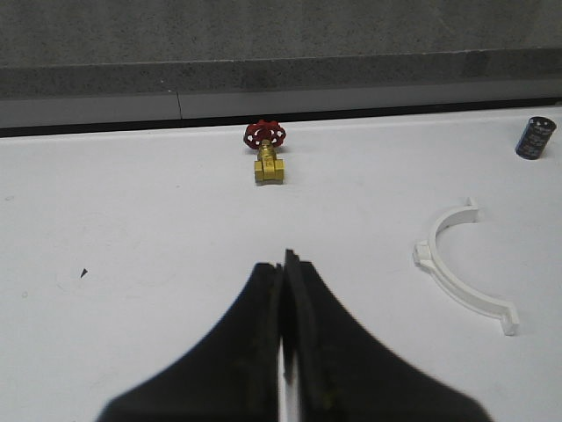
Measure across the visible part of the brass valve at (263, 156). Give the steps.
Actual span ≈ 7.4 cm
Opposite edges: (262, 182), (265, 122)
Apparent span = √((265 - 262)² + (182 - 122)²) = 60 px
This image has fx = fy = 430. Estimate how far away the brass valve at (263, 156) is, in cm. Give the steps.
Distance = focal length × actual span / apparent span = 430 × 7.4 / 60 = 53.0 cm
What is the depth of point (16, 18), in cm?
59.8
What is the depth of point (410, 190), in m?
0.500
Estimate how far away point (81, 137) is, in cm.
56.4
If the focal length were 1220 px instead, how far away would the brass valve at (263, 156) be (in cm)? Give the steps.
Distance = focal length × actual span / apparent span = 1220 × 7.4 / 60 = 150.5 cm
